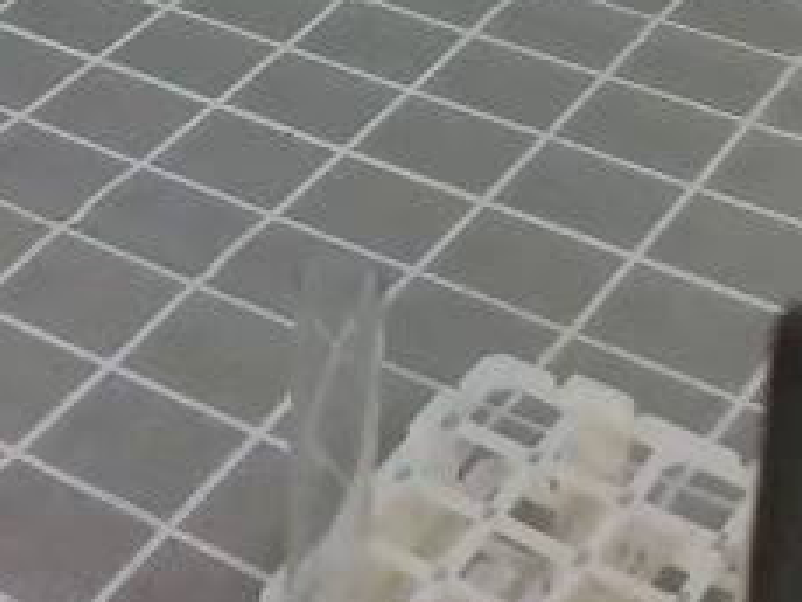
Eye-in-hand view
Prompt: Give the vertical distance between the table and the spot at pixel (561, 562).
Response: About 2.4 inches.

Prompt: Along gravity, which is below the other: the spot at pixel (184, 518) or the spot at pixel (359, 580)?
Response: The spot at pixel (184, 518).

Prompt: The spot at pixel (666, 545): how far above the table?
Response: About 2.3 inches.

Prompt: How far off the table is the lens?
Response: About 14.4 inches.

